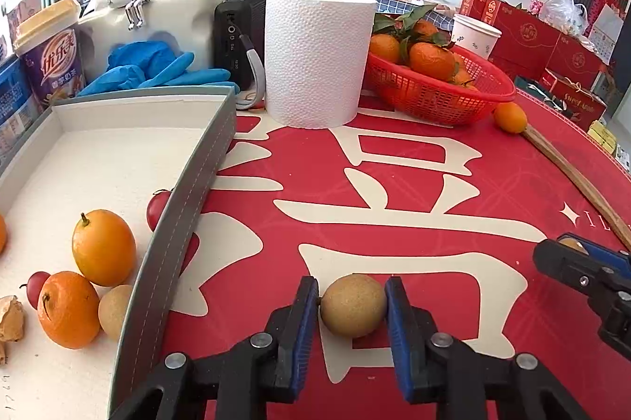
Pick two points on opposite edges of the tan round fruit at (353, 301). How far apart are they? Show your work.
Physical size ≈ 2.6 cm
Opposite edges: (353, 273), (353, 339)
Size in pixels = 339 − 273 = 66 px
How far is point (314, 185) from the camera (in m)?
0.172
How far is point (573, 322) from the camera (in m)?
0.132
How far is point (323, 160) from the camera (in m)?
0.188
